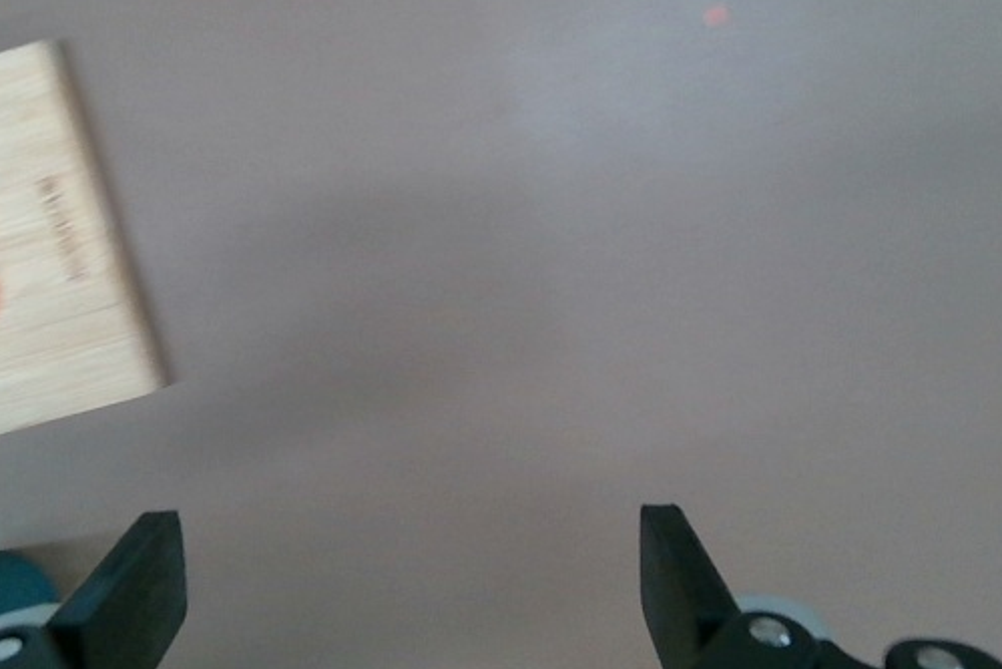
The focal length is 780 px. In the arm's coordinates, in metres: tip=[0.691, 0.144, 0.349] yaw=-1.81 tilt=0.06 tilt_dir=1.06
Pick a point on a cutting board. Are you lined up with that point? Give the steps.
Cutting board: at (65, 346)
Where the gripper would land: (477, 274)
Gap right in the image ~ -0.274 m
Gap up in the image ~ -0.043 m
Image right, in the arm's axes = (cos(yaw), sin(yaw)) = (cos(-1.81), sin(-1.81)) = (-0.237, -0.972)
Image up, in the arm's axes = (-sin(yaw), cos(yaw)) = (0.972, -0.237)
Move = gap right * image right + gap up * image up = -0.274 * (-0.237, -0.972) + (-0.043) * (0.972, -0.237) = (0.023, 0.277) m
Target = tip + move = (0.691, 0.144) + (0.023, 0.277) = (0.714, 0.421) m
Distance to move = sqrt(0.023**2 + 0.277**2) = 0.278 m
Lined up (within 0.02 m)? 0.278 >= 0.02, so no
